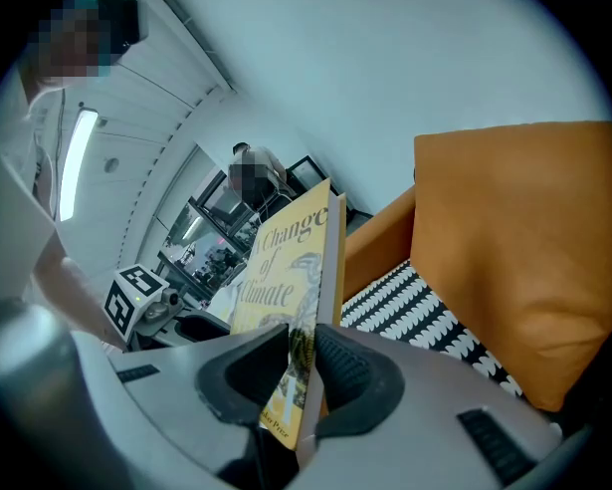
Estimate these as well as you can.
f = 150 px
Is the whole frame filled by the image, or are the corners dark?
The corners are dark

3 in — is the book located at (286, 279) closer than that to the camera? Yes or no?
No

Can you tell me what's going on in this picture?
A gripper holds a yellow book beside a seat with an orange-brown cushion, while people are nearby in a white room with a curved ceiling.

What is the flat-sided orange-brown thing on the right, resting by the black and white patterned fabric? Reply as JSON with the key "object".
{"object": "cushion"}

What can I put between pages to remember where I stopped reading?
A bookmark

